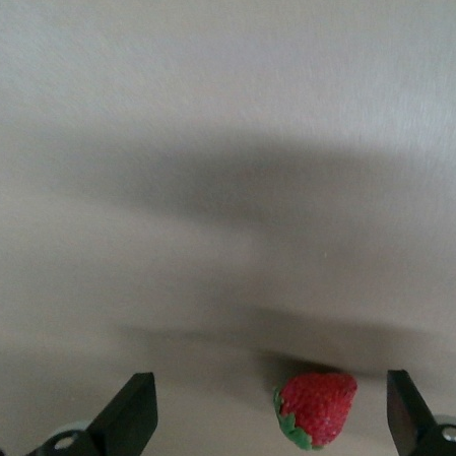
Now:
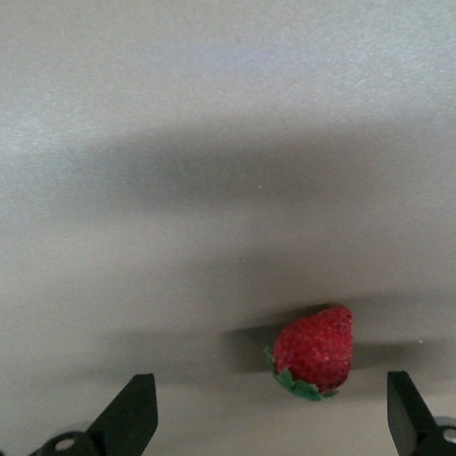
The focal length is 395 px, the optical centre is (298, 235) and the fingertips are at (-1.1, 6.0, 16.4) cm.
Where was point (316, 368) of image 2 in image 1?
[317, 424]
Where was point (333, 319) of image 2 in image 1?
[342, 385]
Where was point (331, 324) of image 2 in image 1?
[340, 389]
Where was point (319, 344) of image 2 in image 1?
[326, 404]
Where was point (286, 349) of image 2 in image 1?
[297, 397]
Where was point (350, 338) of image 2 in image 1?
[350, 407]
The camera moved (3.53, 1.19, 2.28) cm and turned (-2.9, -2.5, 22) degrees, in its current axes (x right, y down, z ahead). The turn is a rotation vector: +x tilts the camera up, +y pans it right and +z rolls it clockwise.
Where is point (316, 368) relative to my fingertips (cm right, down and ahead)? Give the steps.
Match in image 1: (317, 424)
Lens distortion: small
Corrected for the turn = (317, 424) rotated by (2.9, 2.5, -22) degrees = (398, 378)
Parallax in x = 398 - 316 = 82 px
Pixels from centre = 398 - 298 = 100 px
Depth = (focal length × move right - pixels from centre × move ahead) / parallax = (395 × 3.53 - 100 × 2.28) / 82 = (1394.35 - 228) / 82 = 1166.35 / 82 = 14.2 cm
Right of the camera = (x - centre x) × depth / focal length = (316 - 298) × 14.2 / 395 = 0.6 cm
Down from the camera = (y - centre y) × depth / focal length = (368 - 235) × 14.2 / 395 = 4.8 cm
Offset = (right, down, depth) - fingertips = (0.6, 4.8, 14.2) - (-1.1, 6.0, 16.4) = (1.7, -1.2, -2.2) cm
Is that point where the fingertips would close? maybe
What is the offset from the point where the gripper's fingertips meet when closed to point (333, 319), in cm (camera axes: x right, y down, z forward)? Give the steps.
Match in image 1: (342, 385)
Lens distortion: small
Corrected for the turn = (342, 385) rotated by (2.9, 2.5, -22) degrees = (407, 334)
Parallax in x = 407 - 333 = 74 px
Pixels from centre = 407 - 298 = 109 px
Depth = (focal length × move right - pixels from centre × move ahead) / parallax = (395 × 3.53 - 109 × 2.28) / 74 = (1394.35 - 248.52) / 74 = 1145.83 / 74 = 15.5 cm
Right of the camera = (x - centre x) × depth / focal length = (333 - 298) × 15.5 / 395 = 1.4 cm
Down from the camera = (y - centre y) × depth / focal length = (319 - 235) × 15.5 / 395 = 3.3 cm
Offset = (right, down, depth) - fingertips = (1.4, 3.3, 15.5) - (-1.1, 6.0, 16.4) = (2.5, -2.7, -0.9) cm
Is that point where the fingertips would close? no
